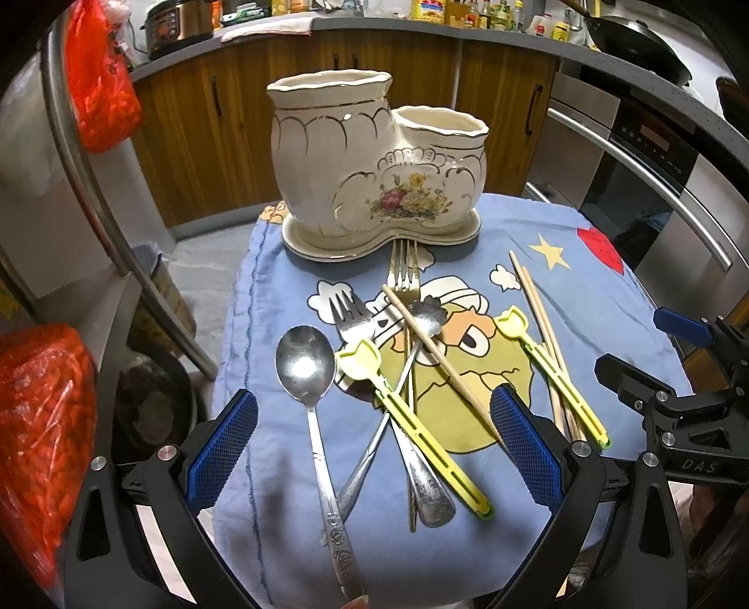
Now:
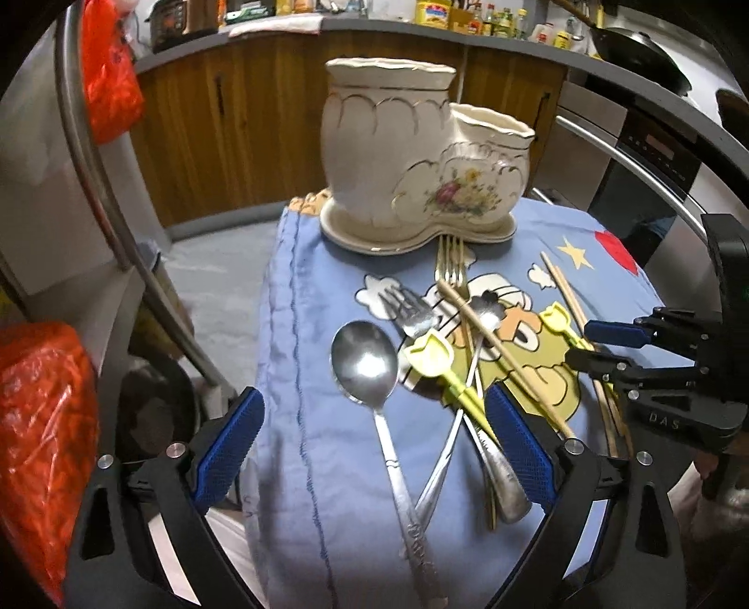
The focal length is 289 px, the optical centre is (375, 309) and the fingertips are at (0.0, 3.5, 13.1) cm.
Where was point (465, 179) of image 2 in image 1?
[409, 185]
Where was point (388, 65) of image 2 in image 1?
[317, 84]
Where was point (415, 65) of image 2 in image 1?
[344, 81]
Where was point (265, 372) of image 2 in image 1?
[224, 370]
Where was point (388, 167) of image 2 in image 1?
[325, 181]
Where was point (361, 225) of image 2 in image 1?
[313, 234]
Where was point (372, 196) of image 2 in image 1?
[317, 208]
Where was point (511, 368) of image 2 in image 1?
[449, 373]
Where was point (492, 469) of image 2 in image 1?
[413, 471]
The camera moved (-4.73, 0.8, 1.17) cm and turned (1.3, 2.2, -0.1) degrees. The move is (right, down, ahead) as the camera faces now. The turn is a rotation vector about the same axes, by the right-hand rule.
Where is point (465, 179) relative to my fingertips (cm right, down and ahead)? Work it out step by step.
Match in image 1: (409, 185)
Lens distortion: too large to triangulate
Depth ~ 18.8 cm
Right of the camera ~ 6.5 cm
Down from the camera ~ -9.5 cm
Offset = (right, down, depth) - fingertips = (6.5, -9.5, 18.8) - (0.0, 3.5, 13.1) = (6.5, -13.0, 5.7) cm
Between the fingers? no
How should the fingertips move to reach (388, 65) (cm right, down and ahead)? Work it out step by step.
Match in image 1: (317, 84)
Lens distortion: too large to triangulate
Depth ~ 11.5 cm
Right of the camera ~ 0.7 cm
Down from the camera ~ -13.3 cm
Offset = (right, down, depth) - fingertips = (0.7, -13.3, 11.5) - (0.0, 3.5, 13.1) = (0.7, -16.8, -1.6) cm
Between the fingers? no
